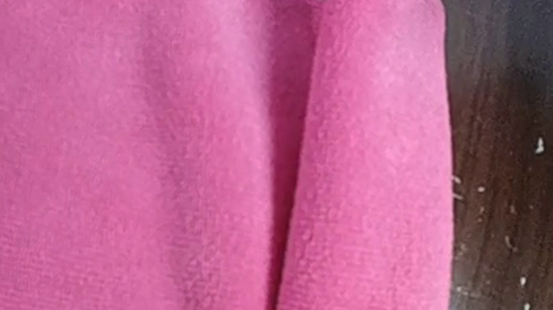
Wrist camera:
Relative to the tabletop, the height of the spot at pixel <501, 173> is 0.0 centimeters.
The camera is 11.2 centimeters above the tabletop.
